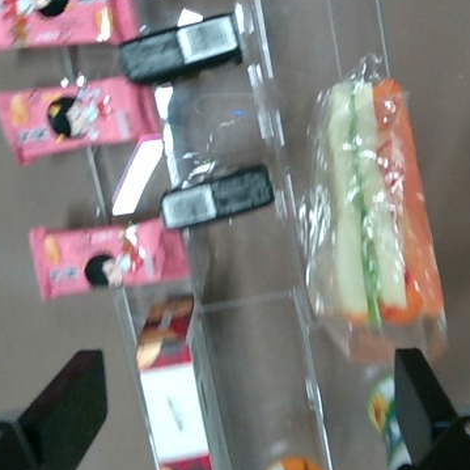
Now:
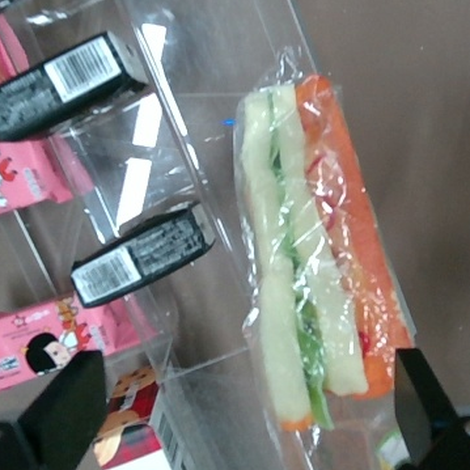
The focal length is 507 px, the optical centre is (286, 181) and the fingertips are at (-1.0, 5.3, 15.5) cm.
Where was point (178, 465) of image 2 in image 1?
[199, 382]
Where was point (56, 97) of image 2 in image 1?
[181, 57]
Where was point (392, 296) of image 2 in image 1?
[431, 252]
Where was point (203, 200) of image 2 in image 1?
[269, 163]
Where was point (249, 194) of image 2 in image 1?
[331, 159]
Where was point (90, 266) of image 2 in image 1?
[179, 196]
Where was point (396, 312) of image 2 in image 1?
[432, 264]
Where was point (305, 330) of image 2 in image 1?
[367, 258]
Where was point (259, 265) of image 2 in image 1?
[335, 210]
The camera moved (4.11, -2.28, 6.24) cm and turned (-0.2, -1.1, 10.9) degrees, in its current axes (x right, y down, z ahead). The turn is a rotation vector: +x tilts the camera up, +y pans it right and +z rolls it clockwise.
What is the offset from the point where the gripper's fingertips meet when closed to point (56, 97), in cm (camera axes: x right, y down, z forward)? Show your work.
Same point in image 1: (181, 57)
Lens distortion: small
Without the rotation = (181, 57) rotated by (0.2, 1.1, -10.9) degrees = (169, 77)
Parallax in x = 169 − 56 = 113 px
Pixels from centre = 169 − 286 = -117 px
Depth = (focal length × move right − pixels from centre × move ahead) ÷ parallax = (507 × 4.11 − (-117) × 6.24) ÷ 113 = (2083.77 − (-730.08)) ÷ 113 = 2813.85 ÷ 113 = 24.9 cm
Right of the camera = (x − centre x) × depth ÷ focal length = (56 − 286) × 24.9 ÷ 507 = -11.3 cm
Down from the camera = (y − centre y) × depth ÷ focal length = (97 − 181) × 24.9 ÷ 507 = -4.1 cm
From the fingertips = (right, down, depth) − fingertips = (-11.3, -4.1, 24.9) − (-1.0, 5.3, 15.5) = (-10.3, -9.4, 9.4) cm
Would the fingertips close on that exact spot? no
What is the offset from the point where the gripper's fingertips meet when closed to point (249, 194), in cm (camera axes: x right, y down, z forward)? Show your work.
Same point in image 1: (331, 159)
Lens distortion: small
Without the rotation = (331, 159) rotated by (0.2, 1.1, -10.9) degrees = (336, 148)
Parallax in x = 336 − 249 = 87 px
Pixels from centre = 336 − 286 = 50 px
Depth = (focal length × move right − pixels from centre × move ahead) ÷ parallax = (507 × 4.11 − 50 × 6.24) ÷ 87 = (2083.77 − 312) ÷ 87 = 1771.77 ÷ 87 = 20.4 cm
Right of the camera = (x − centre x) × depth ÷ focal length = (249 − 286) × 20.4 ÷ 507 = -1.5 cm
Down from the camera = (y − centre y) × depth ÷ focal length = (194 − 181) × 20.4 ÷ 507 = 0.5 cm
From the fingertips = (right, down, depth) − fingertips = (-1.5, 0.5, 20.4) − (-1.0, 5.3, 15.5) = (-0.5, -4.8, 4.9) cm
Would the fingertips close on that exact spot? no
